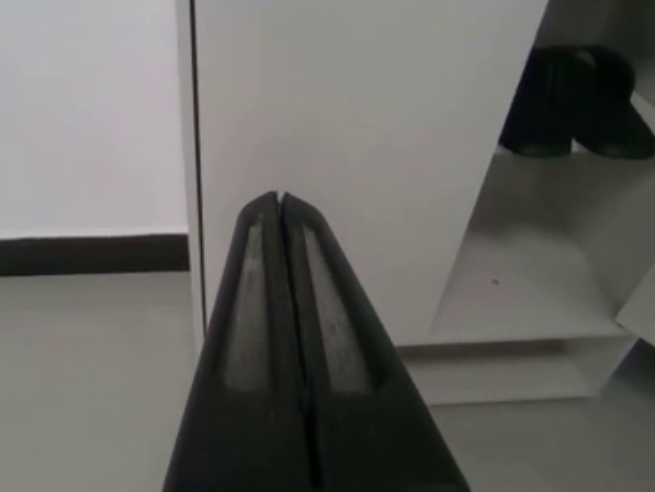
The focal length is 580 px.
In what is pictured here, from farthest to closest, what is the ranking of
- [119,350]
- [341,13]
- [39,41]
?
[119,350]
[39,41]
[341,13]

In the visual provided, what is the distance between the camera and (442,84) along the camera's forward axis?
0.412 m

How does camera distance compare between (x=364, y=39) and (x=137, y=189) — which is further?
(x=137, y=189)

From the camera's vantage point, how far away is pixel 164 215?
71.6cm

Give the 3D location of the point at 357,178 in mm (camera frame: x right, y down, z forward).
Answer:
(21, -52, 448)

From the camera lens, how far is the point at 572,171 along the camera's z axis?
2.416ft

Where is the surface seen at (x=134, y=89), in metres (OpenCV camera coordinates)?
(-0.213, -0.172, 0.604)

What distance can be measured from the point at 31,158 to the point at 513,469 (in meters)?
0.651

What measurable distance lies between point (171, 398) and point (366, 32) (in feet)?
1.539

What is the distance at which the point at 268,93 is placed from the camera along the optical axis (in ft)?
1.253

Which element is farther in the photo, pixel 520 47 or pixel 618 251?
pixel 618 251

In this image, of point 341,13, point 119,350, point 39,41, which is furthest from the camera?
point 119,350

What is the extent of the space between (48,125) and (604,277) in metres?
0.645

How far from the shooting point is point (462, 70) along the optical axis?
40.7 cm

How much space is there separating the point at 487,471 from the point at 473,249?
0.248 meters

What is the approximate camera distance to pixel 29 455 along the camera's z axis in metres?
0.583

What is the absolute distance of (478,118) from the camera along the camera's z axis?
0.437m

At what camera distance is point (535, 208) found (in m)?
0.765

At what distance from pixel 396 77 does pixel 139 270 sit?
0.483 meters

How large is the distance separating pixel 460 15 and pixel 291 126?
0.128 meters

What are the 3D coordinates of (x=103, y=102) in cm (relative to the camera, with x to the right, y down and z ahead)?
(-24.9, -16.1, 60.7)

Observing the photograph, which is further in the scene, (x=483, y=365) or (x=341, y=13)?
(x=483, y=365)

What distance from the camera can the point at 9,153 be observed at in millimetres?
619
